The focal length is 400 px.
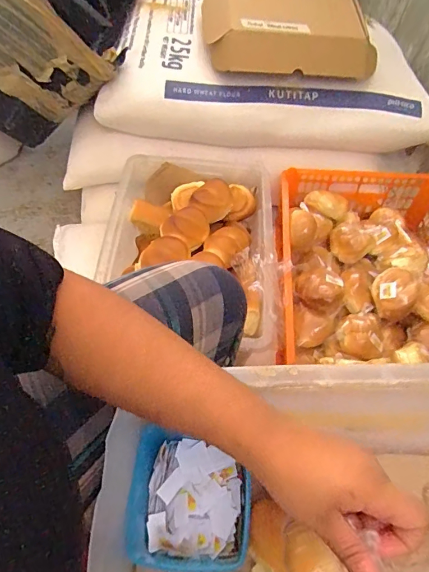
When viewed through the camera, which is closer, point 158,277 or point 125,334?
point 125,334

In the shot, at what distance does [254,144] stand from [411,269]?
15.62 inches

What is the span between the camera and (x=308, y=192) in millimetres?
826

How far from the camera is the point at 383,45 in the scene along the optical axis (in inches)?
36.33

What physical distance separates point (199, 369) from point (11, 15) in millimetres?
689

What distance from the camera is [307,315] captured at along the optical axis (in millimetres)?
678

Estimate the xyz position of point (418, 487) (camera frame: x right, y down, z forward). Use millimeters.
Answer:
(227, 224, 450)

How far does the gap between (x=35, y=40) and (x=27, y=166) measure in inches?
18.96

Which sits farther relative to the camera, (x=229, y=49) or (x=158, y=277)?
(x=229, y=49)

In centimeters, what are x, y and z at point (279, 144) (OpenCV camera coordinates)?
(13.7, -29.8, 83.8)

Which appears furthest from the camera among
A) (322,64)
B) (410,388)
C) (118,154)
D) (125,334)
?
(118,154)

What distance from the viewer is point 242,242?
692 millimetres

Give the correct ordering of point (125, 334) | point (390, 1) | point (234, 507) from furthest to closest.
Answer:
point (390, 1), point (234, 507), point (125, 334)

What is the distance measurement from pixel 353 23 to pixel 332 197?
1.231 feet

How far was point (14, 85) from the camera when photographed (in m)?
0.753

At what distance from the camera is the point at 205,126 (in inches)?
31.47

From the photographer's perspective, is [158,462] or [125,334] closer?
[125,334]

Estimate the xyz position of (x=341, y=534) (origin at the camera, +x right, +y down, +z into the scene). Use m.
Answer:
(0.076, 0.148, 0.241)

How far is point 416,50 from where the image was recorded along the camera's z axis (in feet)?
3.306

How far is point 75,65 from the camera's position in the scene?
700 millimetres

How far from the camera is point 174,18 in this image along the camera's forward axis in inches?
33.25

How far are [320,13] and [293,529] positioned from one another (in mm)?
908

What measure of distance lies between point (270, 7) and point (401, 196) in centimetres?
45.7
